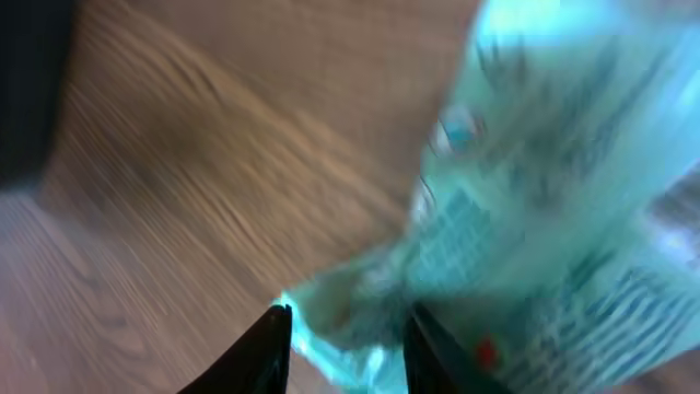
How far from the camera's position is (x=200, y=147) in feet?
0.553

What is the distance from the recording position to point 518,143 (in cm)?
9.7

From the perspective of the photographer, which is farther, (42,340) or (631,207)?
(42,340)

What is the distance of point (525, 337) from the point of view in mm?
96

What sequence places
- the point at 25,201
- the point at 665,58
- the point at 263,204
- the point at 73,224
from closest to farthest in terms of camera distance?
the point at 665,58
the point at 263,204
the point at 73,224
the point at 25,201

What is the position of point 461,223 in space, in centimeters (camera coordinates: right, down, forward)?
(3.4, 0.8, 10.4)

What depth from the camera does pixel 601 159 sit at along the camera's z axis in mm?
88

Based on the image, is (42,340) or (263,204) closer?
(263,204)

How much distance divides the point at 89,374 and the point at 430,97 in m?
0.282

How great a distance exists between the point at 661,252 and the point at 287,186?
118 millimetres

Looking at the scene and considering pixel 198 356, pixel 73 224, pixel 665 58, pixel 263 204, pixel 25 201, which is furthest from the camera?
pixel 25 201

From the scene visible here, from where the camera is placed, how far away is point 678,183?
0.082m

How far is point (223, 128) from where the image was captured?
16.0cm

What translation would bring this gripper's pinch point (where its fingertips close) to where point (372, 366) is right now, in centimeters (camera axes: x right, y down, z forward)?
(0.8, 1.7, 1.2)

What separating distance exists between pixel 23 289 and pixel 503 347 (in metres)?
0.360

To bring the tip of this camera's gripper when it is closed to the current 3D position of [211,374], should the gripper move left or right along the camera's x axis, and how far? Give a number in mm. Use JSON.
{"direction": "left", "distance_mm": 23}

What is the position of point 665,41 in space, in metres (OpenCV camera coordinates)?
(0.074, -0.036, 0.081)

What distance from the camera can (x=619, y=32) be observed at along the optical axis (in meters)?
0.085

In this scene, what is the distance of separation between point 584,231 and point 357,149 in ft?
0.240

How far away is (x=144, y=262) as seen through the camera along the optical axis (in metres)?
0.197

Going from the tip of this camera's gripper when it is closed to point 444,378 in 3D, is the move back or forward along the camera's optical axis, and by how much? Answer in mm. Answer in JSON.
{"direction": "back", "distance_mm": 35}

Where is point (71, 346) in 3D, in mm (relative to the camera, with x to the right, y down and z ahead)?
(-195, 107, 249)

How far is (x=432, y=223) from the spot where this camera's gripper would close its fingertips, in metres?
0.040

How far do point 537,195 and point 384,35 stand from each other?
7.1 centimetres

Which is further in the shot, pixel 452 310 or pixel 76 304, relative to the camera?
pixel 76 304

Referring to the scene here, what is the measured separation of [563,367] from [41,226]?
331mm

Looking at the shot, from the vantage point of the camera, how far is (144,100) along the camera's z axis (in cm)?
18.8
